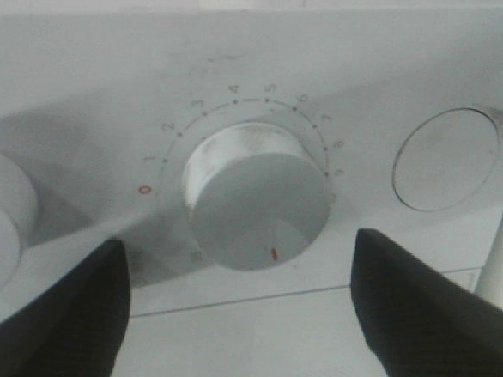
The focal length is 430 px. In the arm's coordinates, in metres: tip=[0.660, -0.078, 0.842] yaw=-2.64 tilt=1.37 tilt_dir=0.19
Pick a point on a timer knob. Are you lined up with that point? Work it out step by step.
Timer knob: pixel (258, 197)
Going straight down, the gripper lands at: (246, 299)
Gap right in the image ≈ 0.008 m
Gap up in the image ≈ 0.030 m
Image right, in the arm's axes = (cos(yaw), sin(yaw)) = (cos(-2.64), sin(-2.64)) = (-0.877, -0.481)
Image up, in the arm's axes = (-sin(yaw), cos(yaw)) = (0.481, -0.877)
Move = gap right * image right + gap up * image up = 0.008 * (-0.877, -0.481) + 0.030 * (0.481, -0.877) = (0.007, -0.030) m
New position = tip + move = (0.660, -0.078) + (0.007, -0.030) = (0.667, -0.108) m
Distance to move = sqrt(0.007^2 + (-0.030)^2) = 0.031 m
Lined up (within 0.02 m)? 0.031 >= 0.02, so no
